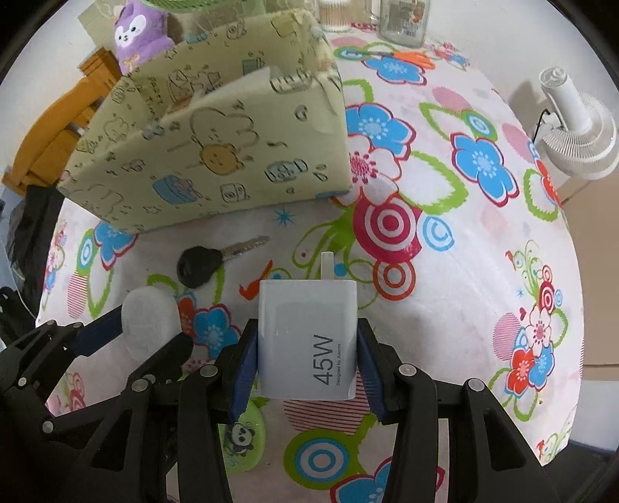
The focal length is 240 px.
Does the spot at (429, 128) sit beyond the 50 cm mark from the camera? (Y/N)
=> N.
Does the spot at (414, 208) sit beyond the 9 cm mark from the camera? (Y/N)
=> Y.
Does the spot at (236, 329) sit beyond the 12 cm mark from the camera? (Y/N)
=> Y.
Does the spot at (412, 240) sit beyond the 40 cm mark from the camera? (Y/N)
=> N.
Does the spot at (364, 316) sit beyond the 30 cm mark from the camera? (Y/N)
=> N.
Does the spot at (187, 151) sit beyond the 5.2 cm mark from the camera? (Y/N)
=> Y.
